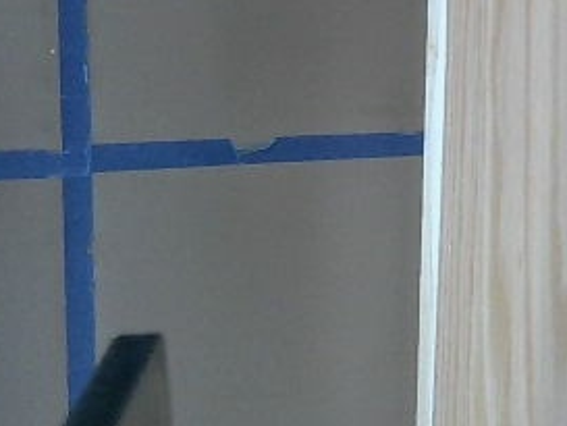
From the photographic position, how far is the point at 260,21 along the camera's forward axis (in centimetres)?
35.5

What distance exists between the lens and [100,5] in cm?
33.8

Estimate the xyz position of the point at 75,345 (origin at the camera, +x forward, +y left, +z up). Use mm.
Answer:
(367, 74, -47)

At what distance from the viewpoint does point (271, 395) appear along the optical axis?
395 mm

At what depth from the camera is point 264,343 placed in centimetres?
38.9

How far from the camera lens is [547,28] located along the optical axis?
28.8 centimetres

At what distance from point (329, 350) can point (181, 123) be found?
11.1 cm

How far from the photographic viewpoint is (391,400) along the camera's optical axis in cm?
41.2

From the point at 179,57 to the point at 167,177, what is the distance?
44 millimetres

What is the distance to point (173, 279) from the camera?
0.37 meters

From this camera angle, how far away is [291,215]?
37.8 cm

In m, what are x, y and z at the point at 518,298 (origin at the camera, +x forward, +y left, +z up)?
(0.320, -0.078, -0.028)

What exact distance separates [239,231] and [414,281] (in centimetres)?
7.8

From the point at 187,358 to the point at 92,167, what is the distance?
83mm

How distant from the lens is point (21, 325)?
14.17 inches

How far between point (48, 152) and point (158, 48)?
2.05 inches

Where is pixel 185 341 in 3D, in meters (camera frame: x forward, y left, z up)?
(0.379, 0.036, -0.048)
